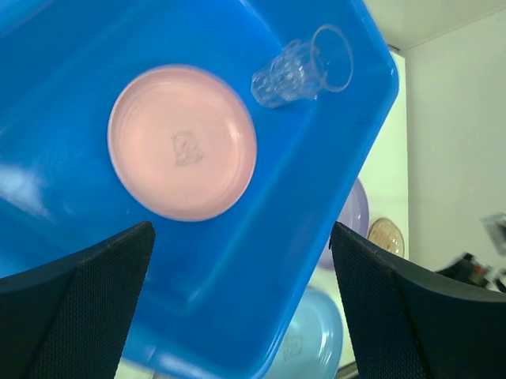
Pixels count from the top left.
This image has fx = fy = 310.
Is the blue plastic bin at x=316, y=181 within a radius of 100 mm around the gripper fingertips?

No.

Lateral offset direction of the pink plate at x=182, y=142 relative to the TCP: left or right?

left

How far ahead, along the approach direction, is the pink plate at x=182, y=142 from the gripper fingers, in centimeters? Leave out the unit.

23.3

